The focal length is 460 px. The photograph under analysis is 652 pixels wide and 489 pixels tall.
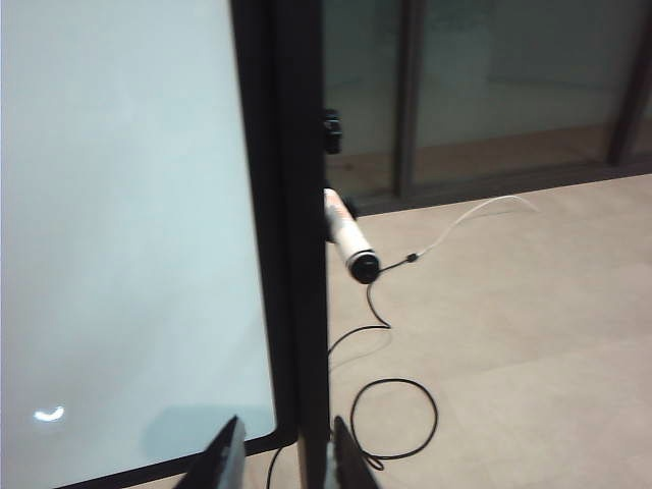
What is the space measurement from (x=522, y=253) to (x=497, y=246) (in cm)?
9.0

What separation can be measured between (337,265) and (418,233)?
0.38 meters

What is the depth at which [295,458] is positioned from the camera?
104.5cm

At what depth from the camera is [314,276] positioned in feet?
0.84

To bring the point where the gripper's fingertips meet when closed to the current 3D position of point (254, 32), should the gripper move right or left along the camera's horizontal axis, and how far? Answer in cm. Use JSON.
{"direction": "left", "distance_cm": 2.4}

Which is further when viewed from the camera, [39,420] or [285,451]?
[285,451]

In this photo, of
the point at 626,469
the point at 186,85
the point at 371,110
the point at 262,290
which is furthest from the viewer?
the point at 371,110

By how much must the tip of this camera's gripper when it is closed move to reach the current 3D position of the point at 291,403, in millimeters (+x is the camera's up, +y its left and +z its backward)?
(-73, 19, -223)

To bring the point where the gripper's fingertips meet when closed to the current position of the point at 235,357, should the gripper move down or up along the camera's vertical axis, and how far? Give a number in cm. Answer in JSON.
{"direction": "down", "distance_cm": 3.5}

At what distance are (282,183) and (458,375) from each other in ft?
3.73

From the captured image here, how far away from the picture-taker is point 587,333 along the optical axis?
135.0 centimetres

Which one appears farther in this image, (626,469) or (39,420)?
(626,469)

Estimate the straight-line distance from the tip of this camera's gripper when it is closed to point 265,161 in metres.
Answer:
0.15

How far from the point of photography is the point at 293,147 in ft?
0.71

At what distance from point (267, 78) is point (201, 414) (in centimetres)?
22.1

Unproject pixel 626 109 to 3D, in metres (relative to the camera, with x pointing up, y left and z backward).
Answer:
(0.587, -1.293, -2.043)

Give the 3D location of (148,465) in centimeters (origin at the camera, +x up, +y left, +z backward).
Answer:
(-15.2, 12.6, -31.9)

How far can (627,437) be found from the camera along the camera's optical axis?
1058mm

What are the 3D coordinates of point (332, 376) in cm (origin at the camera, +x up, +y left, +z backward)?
(-35.9, -0.2, -124.5)

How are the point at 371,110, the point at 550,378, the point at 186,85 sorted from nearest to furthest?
the point at 186,85 → the point at 550,378 → the point at 371,110

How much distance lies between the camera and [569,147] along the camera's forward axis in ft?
6.91

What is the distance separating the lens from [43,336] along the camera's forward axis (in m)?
0.25

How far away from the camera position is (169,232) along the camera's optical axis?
0.24m

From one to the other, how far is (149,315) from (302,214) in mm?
105

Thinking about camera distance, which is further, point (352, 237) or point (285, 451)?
point (285, 451)

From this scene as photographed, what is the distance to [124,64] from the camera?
0.636 ft

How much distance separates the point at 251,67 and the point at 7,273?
0.15 metres
